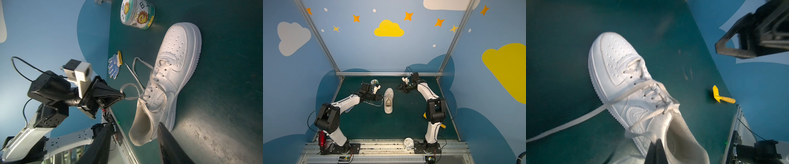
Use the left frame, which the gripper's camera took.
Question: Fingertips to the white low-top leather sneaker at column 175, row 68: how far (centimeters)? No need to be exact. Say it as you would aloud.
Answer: Fourteen centimetres.

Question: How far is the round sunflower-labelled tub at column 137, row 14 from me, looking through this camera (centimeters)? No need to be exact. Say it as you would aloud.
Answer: Twenty-seven centimetres.

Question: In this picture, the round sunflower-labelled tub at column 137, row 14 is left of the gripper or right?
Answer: Right.

